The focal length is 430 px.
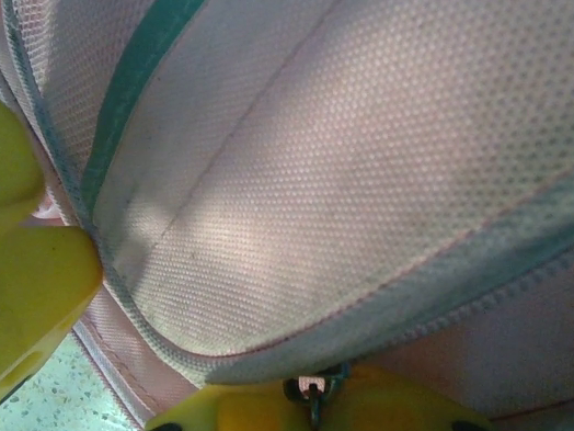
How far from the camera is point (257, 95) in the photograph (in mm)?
73

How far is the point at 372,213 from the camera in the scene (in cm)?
6.7

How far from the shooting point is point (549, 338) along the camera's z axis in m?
0.074

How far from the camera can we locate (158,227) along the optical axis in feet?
0.279

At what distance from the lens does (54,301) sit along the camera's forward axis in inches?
3.78

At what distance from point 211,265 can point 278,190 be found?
19 millimetres

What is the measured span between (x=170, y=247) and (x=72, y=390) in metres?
0.149

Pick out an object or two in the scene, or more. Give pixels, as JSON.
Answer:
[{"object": "backpack", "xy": [395, 169]}]

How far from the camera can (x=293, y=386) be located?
0.074 meters

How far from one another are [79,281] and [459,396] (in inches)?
3.37

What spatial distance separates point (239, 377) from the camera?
0.248ft

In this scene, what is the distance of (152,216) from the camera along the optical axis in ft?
0.280

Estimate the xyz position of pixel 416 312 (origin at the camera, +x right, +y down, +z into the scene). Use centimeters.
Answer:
(2.0, 1.5, 6.5)

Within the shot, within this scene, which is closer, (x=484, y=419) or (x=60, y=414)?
(x=484, y=419)

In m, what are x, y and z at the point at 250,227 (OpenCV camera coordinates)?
(-0.006, 0.002, 0.074)

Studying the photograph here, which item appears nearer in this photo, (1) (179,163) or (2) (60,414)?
(1) (179,163)

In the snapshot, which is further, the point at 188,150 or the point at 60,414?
the point at 60,414

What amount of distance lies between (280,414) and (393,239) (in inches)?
1.28
